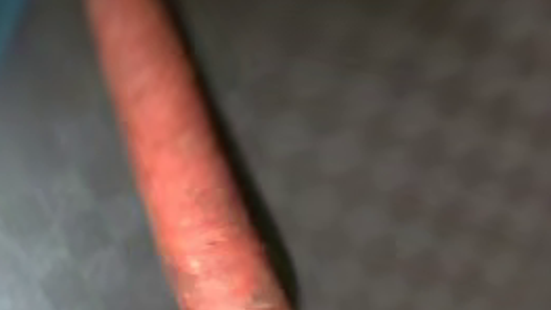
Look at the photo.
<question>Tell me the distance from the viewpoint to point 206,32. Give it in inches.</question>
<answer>About 7.0 inches from the camera.</answer>
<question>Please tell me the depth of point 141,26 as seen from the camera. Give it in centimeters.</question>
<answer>Maybe 15.7 centimeters.</answer>
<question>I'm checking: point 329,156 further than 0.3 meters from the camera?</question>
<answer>no</answer>
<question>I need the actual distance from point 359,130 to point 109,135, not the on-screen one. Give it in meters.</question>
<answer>Estimated: 0.072 meters.</answer>
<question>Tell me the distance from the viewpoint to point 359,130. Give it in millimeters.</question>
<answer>Close to 204 millimeters.</answer>
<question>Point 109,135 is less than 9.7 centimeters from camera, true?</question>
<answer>no</answer>
